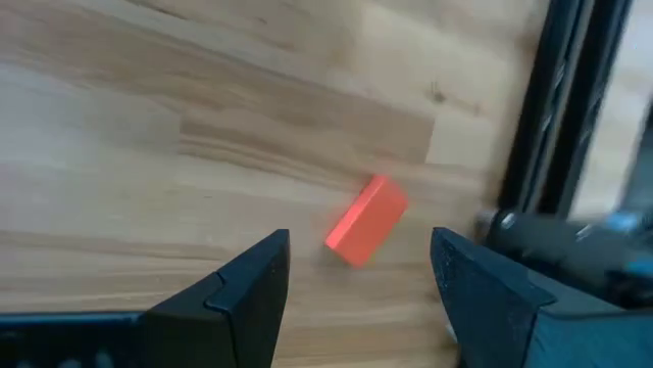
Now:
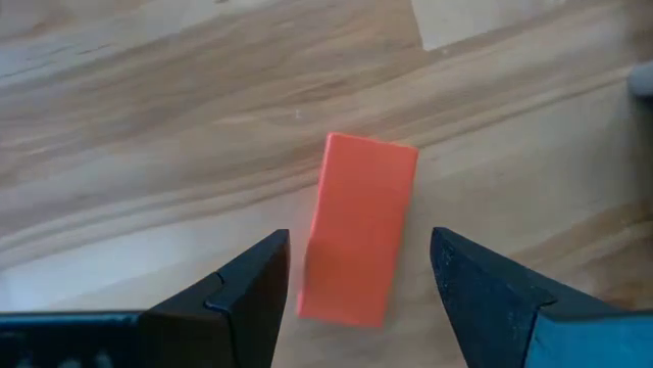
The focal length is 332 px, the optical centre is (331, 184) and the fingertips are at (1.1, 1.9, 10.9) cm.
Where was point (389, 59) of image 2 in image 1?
[412, 155]
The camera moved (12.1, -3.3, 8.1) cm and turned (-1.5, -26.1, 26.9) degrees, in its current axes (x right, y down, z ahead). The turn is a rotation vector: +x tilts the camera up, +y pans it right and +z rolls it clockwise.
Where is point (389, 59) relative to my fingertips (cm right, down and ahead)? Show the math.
Match in image 1: (412, 155)
Lens distortion: small
Without the rotation = (412, 155) rotated by (1.5, 26.1, -26.9) degrees = (568, 55)
Shift in x = 568 - 389 = 179 px
Pixels from centre = 568 - 331 = 237 px
Depth = (focal length · move right - pixels from centre · move ahead) / shift = (332 · 12.1 - 237 · 8.1) / 179 = (4017.2 - 1919.7) / 179 = 2097.5 / 179 = 11.7 cm
Right of the camera = (x - centre x) · depth / focal length = (389 - 331) · 11.7 / 332 = 2.0 cm
Down from the camera = (y - centre y) · depth / focal length = (59 - 184) · 11.7 / 332 = -4.4 cm
From the fingertips = (right, down, depth) - fingertips = (2.0, -4.4, 11.7) - (1.1, 1.9, 10.9) = (0.9, -6.3, 0.8) cm
Between the fingers? no
